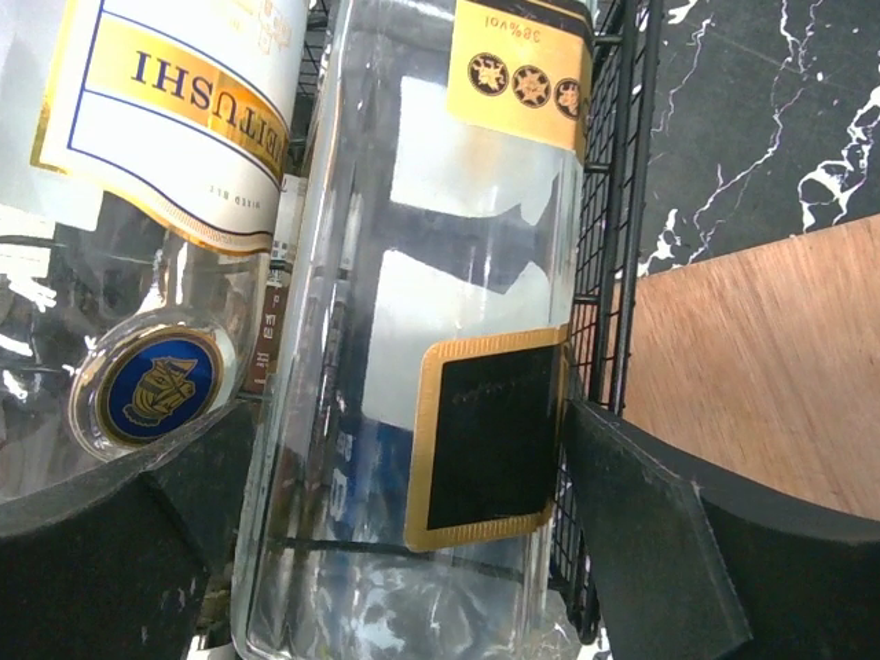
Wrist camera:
If the arm reached for the image centre instead of the wine bottle @ <51, 294>, which way would it be off from the wine bottle @ <51, 294>, left or right? Right
Sweeping your eyes across from the left edge, would the wooden board @ <813, 367> be seen before or after the midpoint? After
